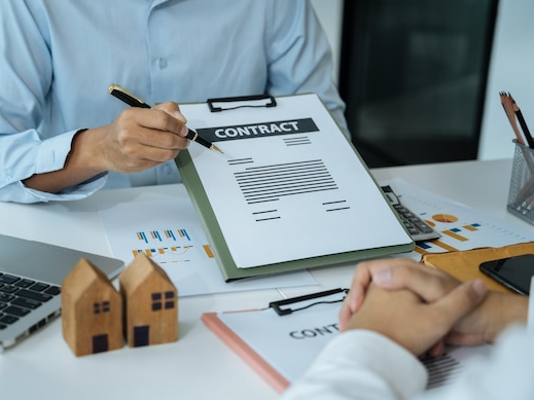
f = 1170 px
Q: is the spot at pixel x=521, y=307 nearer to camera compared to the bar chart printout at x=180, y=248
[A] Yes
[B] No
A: A
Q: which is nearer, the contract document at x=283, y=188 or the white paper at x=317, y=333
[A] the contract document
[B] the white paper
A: B
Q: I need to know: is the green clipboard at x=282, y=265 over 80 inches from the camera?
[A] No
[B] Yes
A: A
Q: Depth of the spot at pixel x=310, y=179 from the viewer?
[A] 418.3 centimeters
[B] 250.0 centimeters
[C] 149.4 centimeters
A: C
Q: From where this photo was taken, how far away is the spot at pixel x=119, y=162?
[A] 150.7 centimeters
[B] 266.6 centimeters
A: A
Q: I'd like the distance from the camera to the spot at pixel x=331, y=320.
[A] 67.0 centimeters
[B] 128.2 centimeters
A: B
